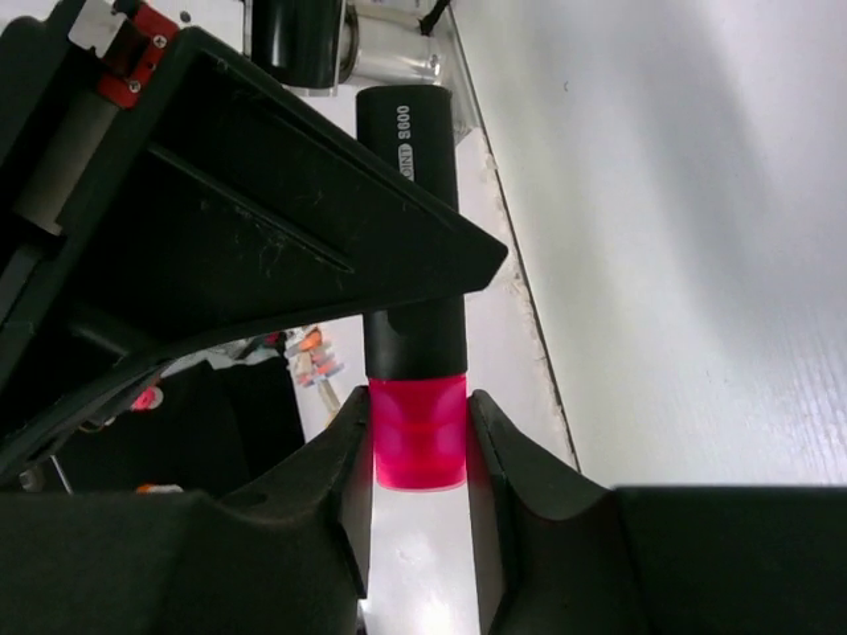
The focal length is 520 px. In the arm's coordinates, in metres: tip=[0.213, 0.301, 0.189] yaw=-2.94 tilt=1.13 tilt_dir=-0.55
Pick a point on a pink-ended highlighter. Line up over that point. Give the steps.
Pink-ended highlighter: at (416, 344)
Going straight down, the gripper lands at: (765, 322)
Offset right in the picture ≈ 0.010 m, ignoring height (the point only appears left of the landing spot because of the viewpoint)
Offset up in the picture ≈ 0.018 m, ignoring height (the point only appears below the landing spot because of the viewpoint)
Picture right, in the arm's axes = (cos(yaw), sin(yaw)) = (cos(-2.94), sin(-2.94)) = (-0.980, -0.200)
Picture up, in the arm's axes = (-sin(yaw), cos(yaw)) = (0.200, -0.980)
Move = offset right × picture right + offset up × picture up = 0.010 × (-0.980, -0.200) + 0.018 × (0.200, -0.980) = (-0.006, -0.020) m
Target = tip + move = (0.213, 0.301) + (-0.006, -0.020) = (0.207, 0.281) m
Distance to move = √((-0.006)² + (-0.020)²) = 0.021 m
Already lined up (within 0.02 m)? 0.021 ≥ 0.02, so no
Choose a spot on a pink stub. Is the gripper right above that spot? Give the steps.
Pink stub: at (418, 417)
Going straight down, the gripper lands at: (765, 322)
Offset right in the picture ≈ 0.013 m, ignoring height (the point only appears left of the landing spot because of the viewpoint)
Offset up in the picture ≈ 0.000 m
Picture right, in the arm's axes = (cos(yaw), sin(yaw)) = (cos(-2.94), sin(-2.94)) = (-0.980, -0.200)
Picture up, in the arm's axes = (-sin(yaw), cos(yaw)) = (0.200, -0.980)
Move = offset right × picture right + offset up × picture up = 0.013 × (-0.980, -0.200) + 0.000 × (0.200, -0.980) = (-0.013, -0.003) m
Target = tip + move = (0.213, 0.301) + (-0.013, -0.003) = (0.200, 0.298) m
Distance to move = √((-0.013)² + (-0.003)²) = 0.013 m
Lined up (within 0.02 m)? 0.013 < 0.02, so yes
